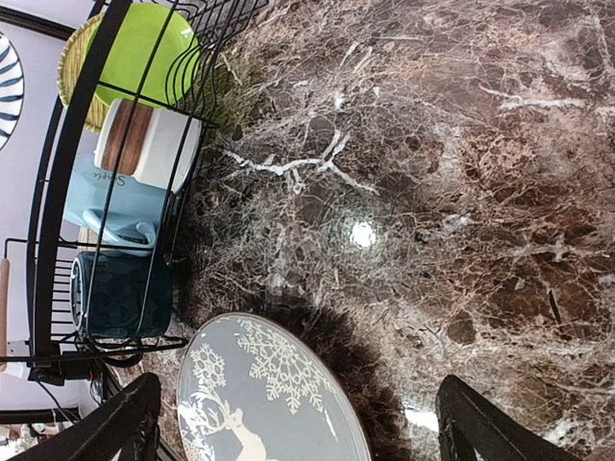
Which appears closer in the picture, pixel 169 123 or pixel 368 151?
pixel 368 151

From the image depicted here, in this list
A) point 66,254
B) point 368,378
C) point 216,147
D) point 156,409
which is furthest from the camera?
point 66,254

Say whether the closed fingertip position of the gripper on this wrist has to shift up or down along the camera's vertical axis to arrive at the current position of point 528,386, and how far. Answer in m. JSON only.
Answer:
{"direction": "down", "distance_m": 0.023}

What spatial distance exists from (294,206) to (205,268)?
4.76 inches

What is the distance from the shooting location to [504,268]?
0.139 m

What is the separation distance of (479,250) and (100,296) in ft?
0.903

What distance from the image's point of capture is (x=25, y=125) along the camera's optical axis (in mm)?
584

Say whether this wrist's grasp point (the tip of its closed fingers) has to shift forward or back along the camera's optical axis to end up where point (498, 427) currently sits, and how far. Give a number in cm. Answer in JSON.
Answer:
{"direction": "back", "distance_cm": 3.4}

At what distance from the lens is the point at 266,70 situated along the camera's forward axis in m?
0.282

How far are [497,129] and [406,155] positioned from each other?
0.055 m

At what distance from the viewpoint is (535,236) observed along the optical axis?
129mm

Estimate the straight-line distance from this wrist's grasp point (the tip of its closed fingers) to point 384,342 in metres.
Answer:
0.097

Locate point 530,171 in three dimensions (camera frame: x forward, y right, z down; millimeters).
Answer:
(133, 115, -30)

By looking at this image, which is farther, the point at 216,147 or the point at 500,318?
the point at 216,147

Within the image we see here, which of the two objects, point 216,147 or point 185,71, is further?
point 185,71

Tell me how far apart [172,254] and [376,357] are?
25.8cm

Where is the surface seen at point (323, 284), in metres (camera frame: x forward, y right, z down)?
(0.211, 0.016, 0.034)

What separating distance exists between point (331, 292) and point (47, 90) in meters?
0.865

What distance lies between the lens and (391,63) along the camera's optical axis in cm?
19.5

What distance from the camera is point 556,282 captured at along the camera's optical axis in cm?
11.9

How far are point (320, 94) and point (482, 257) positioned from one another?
16.3 centimetres

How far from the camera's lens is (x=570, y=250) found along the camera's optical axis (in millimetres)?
117

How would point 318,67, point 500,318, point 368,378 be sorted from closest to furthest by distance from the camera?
point 500,318 < point 368,378 < point 318,67

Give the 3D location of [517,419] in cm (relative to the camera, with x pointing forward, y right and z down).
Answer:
(11.9, 10.8, 9.3)

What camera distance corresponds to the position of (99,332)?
23.9 cm

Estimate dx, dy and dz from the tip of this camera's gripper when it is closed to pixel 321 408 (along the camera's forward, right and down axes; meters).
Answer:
(0.089, 0.014, 0.057)

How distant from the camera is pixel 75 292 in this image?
0.257m
